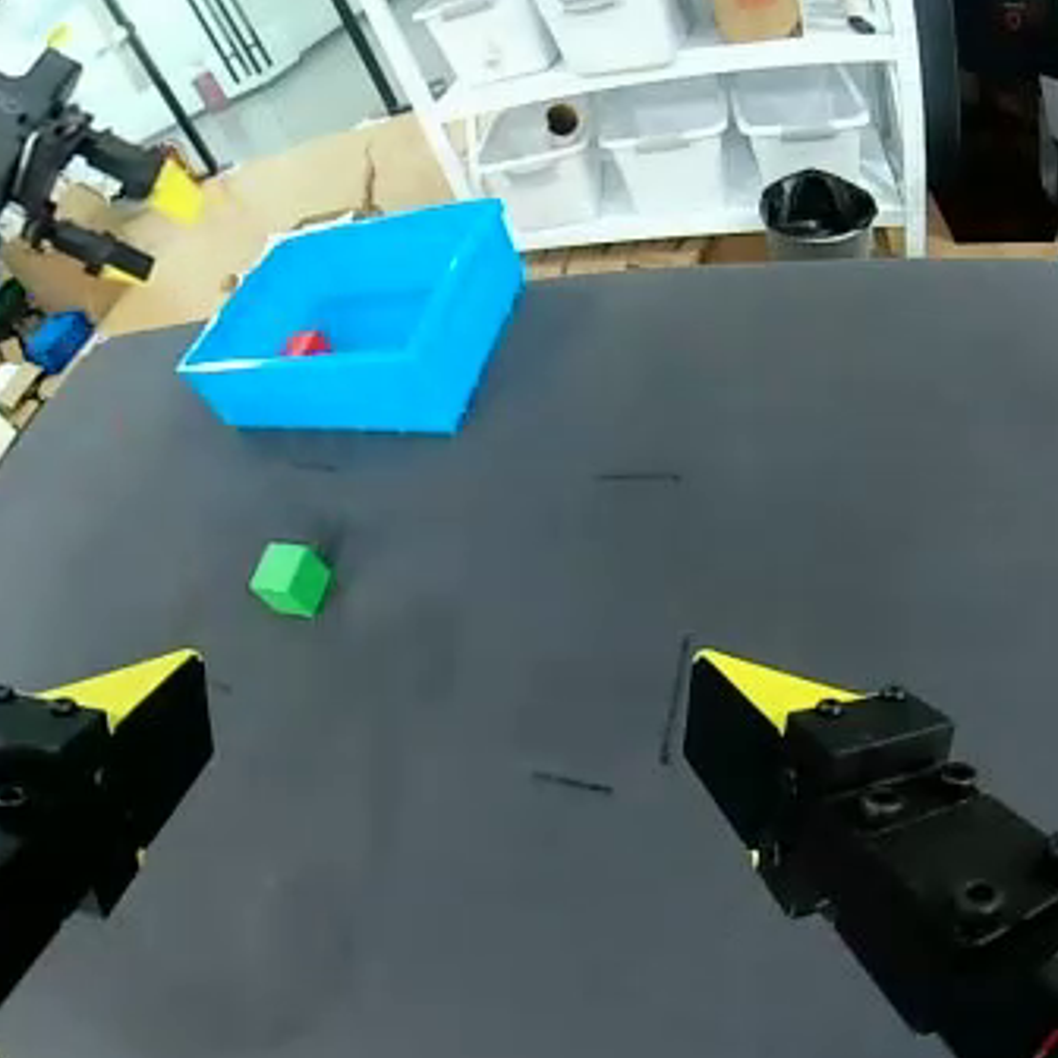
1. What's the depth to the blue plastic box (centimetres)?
40.7
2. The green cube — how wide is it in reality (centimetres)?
4.5
